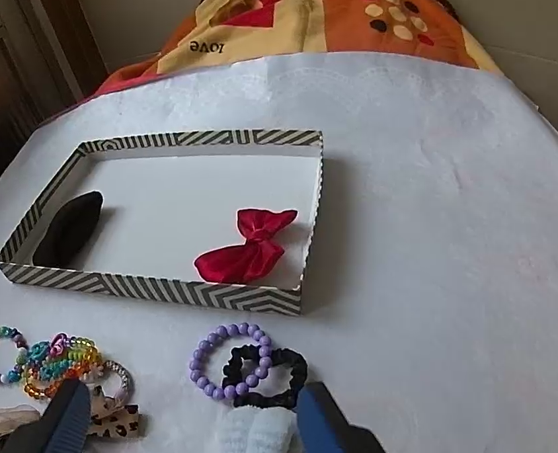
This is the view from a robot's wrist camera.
the black scrunchie at pixel (278, 375)/the red bow at pixel (252, 245) farther from lens:
red bow
the striped tray at pixel (156, 289) depth from viewpoint (cm):
33.2
depth at the spot at (354, 418) (cm):
26.0
estimated 3D distance, the striped tray at pixel (156, 289) to the red bow at pixel (252, 245) (cm):
9.3
